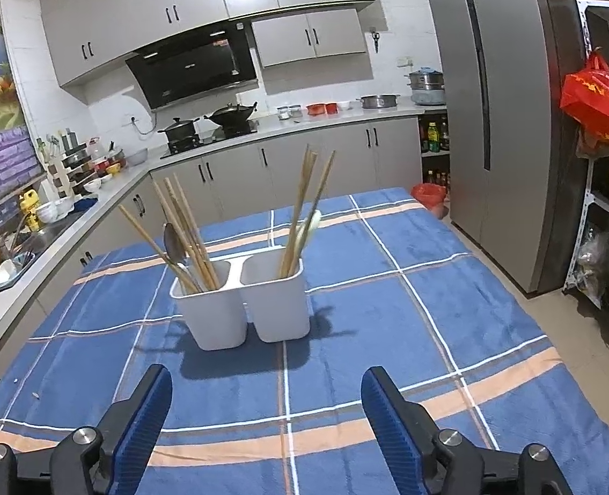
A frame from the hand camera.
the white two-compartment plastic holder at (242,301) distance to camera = 366 mm.
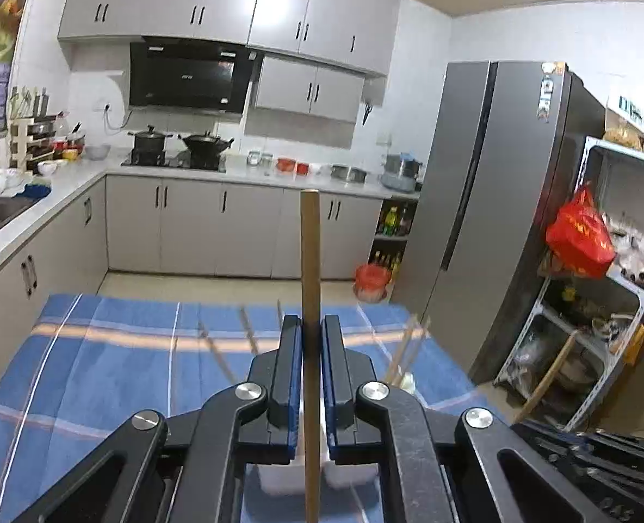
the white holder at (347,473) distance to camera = 340 mm.
